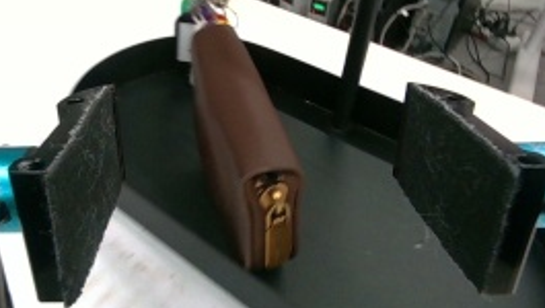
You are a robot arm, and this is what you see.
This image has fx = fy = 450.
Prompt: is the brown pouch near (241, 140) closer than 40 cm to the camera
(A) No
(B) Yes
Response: (B)

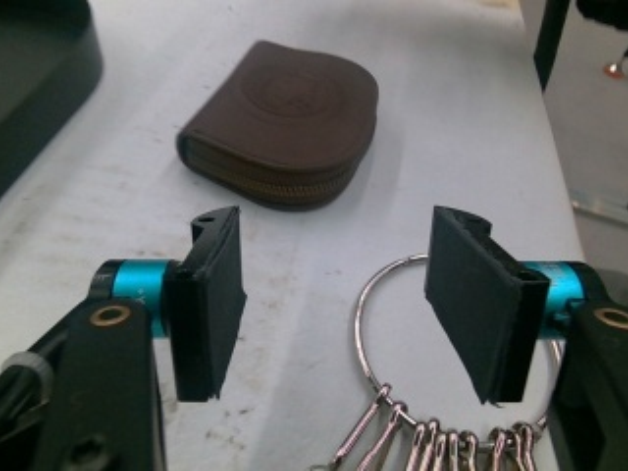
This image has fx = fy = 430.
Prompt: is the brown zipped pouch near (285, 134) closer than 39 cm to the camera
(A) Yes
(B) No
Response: (A)

